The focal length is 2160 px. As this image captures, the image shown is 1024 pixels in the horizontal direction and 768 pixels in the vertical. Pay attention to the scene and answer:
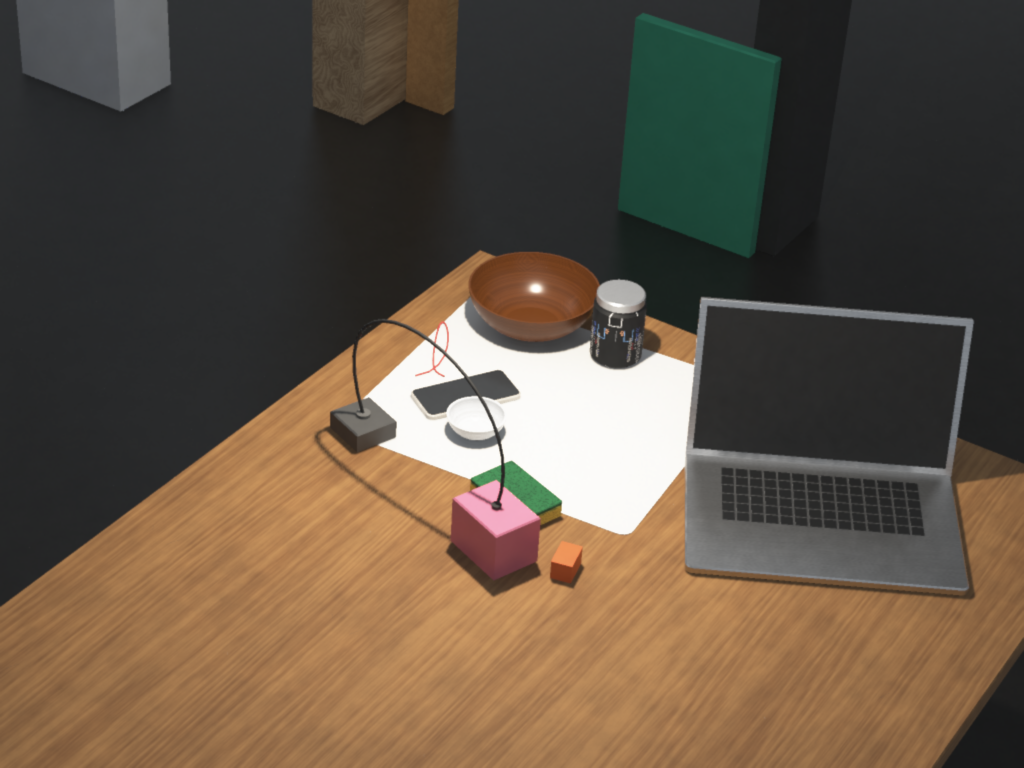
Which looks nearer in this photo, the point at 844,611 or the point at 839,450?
the point at 844,611

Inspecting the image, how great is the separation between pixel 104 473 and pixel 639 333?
60.33 inches

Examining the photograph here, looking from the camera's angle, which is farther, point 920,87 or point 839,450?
point 920,87

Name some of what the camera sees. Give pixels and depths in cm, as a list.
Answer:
- phone (459, 389): 302.6 cm

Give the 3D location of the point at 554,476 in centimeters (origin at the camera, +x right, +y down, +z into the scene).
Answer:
(5.7, 12.4, 288.7)

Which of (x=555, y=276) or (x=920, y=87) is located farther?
(x=920, y=87)

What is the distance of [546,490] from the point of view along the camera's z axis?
282.0 cm

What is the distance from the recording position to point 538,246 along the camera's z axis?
16.437 ft

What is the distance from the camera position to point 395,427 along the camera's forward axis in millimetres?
2927

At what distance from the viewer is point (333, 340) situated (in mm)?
4649

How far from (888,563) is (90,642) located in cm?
100.3

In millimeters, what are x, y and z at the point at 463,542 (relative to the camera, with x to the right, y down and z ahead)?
(-62, 201, 2736)

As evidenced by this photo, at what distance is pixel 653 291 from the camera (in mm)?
4877

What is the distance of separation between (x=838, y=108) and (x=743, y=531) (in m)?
3.054

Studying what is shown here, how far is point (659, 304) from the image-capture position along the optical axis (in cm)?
483.4

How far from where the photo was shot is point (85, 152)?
17.250ft

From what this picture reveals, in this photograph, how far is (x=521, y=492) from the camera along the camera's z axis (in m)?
2.814

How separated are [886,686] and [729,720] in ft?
0.677
